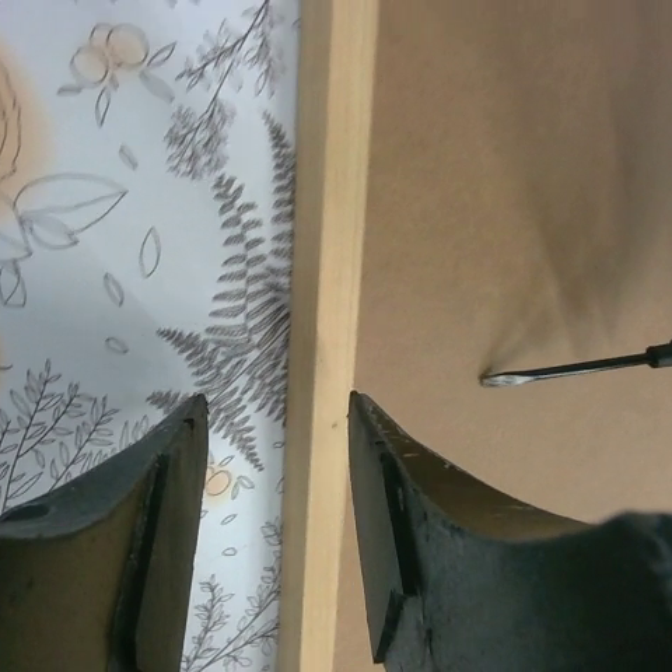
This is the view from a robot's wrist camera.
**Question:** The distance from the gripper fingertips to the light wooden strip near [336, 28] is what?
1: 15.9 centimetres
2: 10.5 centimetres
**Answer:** 2

